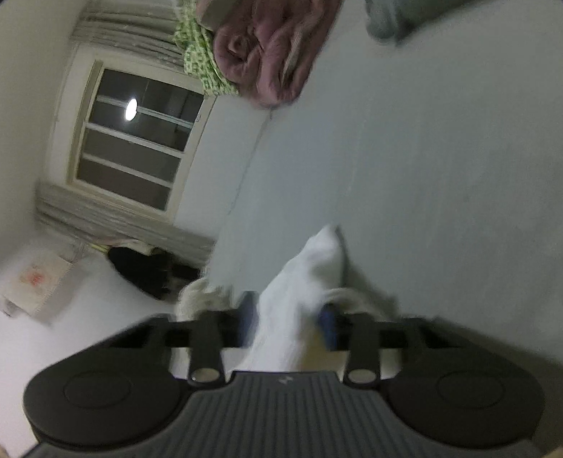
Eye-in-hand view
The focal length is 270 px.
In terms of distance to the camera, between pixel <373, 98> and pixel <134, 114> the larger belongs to pixel <134, 114>.
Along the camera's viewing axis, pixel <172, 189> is 2489mm out.
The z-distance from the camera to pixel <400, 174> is 180mm.
